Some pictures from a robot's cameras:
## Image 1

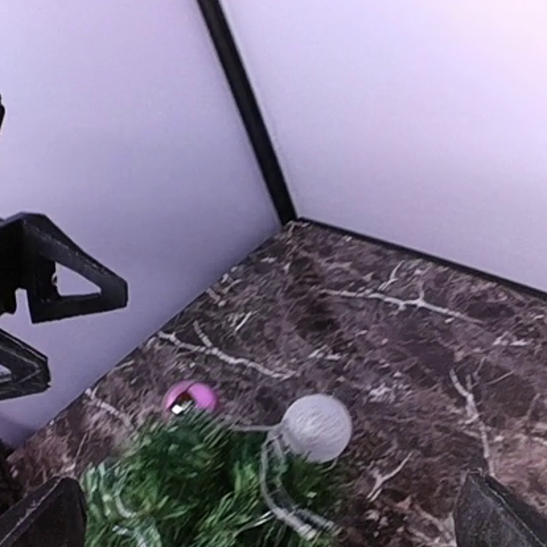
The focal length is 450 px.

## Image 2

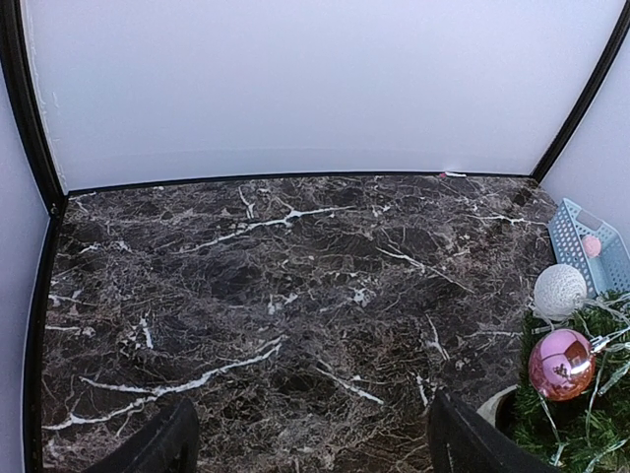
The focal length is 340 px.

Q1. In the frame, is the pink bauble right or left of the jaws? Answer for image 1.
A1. left

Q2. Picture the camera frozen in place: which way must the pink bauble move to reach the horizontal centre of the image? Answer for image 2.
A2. left

